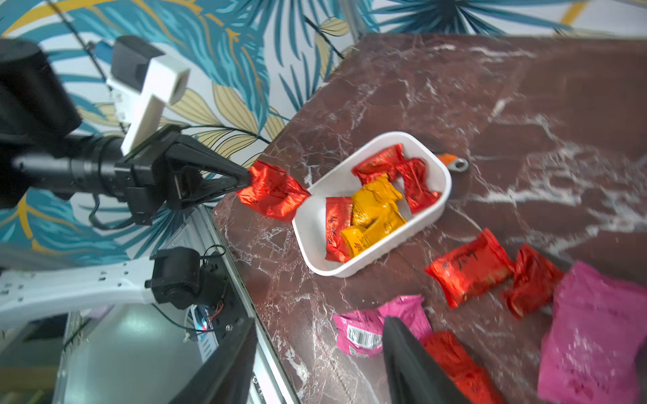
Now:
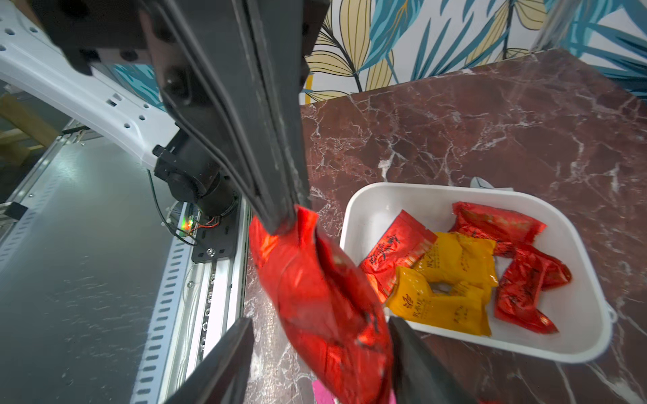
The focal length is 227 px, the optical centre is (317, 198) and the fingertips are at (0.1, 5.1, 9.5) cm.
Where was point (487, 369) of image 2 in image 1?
[427, 246]
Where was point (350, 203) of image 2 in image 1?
[294, 221]
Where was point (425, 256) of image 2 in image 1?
[354, 213]
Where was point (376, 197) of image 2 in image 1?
[310, 202]
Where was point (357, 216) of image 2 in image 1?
[308, 225]
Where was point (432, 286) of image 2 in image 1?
[371, 226]
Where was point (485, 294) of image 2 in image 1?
[391, 205]
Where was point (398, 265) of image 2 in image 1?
[343, 231]
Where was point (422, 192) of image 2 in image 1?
[332, 177]
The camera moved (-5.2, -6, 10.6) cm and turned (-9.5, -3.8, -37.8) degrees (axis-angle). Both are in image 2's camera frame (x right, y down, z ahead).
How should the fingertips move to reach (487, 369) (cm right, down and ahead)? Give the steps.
Same point in image 1: (427, 246)
Lens distortion: small, but non-square pixels can throw off triangulation
Depth ≈ 24.2 cm
Right of the camera ≈ 18.2 cm
Down from the camera ≈ 17.0 cm
Offset = (right, down, depth) − fingertips = (18.2, 17.0, 24.2) − (0.1, 5.1, 9.5) = (18.1, 11.9, 14.7) cm
Between the fingers? no
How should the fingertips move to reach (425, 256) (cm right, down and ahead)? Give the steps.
Same point in image 1: (354, 213)
Lens distortion: small
Without the rotation = (354, 213) rotated by (9.5, 3.8, 37.8) degrees = (363, 202)
Parallax in x = 363 − 425 = -62 px
Pixels from centre = 363 − 317 = 46 px
Depth = (focal length × move right − pixels from centre × move ahead) / parallax = (227 × (-5.2) − 46 × 10.6) / (-62) = (-1180.4 − 487.6) / (-62) = -1668 / (-62) = 26.9 cm
Right of the camera ≈ 12.8 cm
Down from the camera ≈ 6.4 cm
Offset = (right, down, depth) − fingertips = (12.8, 6.4, 26.9) − (0.1, 5.1, 9.5) = (12.7, 1.3, 17.4) cm
Between the fingers? no
